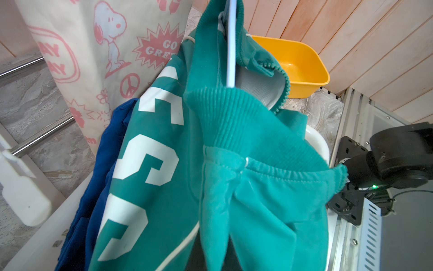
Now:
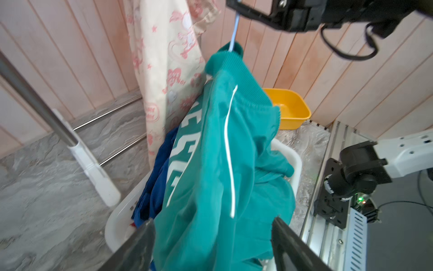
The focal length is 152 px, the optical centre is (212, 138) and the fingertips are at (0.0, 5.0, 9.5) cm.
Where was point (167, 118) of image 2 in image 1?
[109, 76]
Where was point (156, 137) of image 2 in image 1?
[89, 114]
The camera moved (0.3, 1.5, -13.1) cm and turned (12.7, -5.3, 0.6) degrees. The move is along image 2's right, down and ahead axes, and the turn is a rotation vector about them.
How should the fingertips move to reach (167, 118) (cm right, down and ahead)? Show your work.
Match in image 1: (109, 76)
Lens distortion: small
Corrected for the turn = (109, 76) rotated by (-12.7, 5.3, -0.6) degrees = (133, 116)
Shift in x = 133 - 167 = -34 px
Pixels from centre = 133 - 212 = -79 px
Depth = (focal length · move right - pixels from centre · move ahead) / shift = (152 · 0.3 - (-79) · (-13.1)) / (-34) = (45.6 - 1034.9) / (-34) = -989.3 / (-34) = 29.1 cm
Right of the camera ≈ -8.6 cm
Down from the camera ≈ -3.5 cm
Offset = (right, down, depth) - fingertips = (-8.6, -3.5, 29.1) - (0.0, 5.0, 9.5) = (-8.6, -8.5, 19.6) cm
Between the fingers? no
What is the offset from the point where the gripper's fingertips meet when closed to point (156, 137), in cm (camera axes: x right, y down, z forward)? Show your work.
Match in image 1: (89, 114)
Lens distortion: small
Corrected for the turn = (89, 114) rotated by (-12.7, 5.3, -0.6) degrees = (112, 150)
Shift in x = 112 - 156 = -44 px
Pixels from centre = 112 - 212 = -100 px
Depth = (focal length · move right - pixels from centre · move ahead) / shift = (152 · 0.3 - (-100) · (-13.1)) / (-44) = (45.6 - 1310) / (-44) = -1264.4 / (-44) = 28.7 cm
Right of the camera = (x - centre x) · depth / focal length = (156 - 212) · 28.7 / 152 = -10.6 cm
Down from the camera = (y - centre y) · depth / focal length = (137 - 138) · 28.7 / 152 = -0.2 cm
Offset = (right, down, depth) - fingertips = (-10.6, -0.2, 28.7) - (0.0, 5.0, 9.5) = (-10.6, -5.2, 19.2) cm
Between the fingers? no
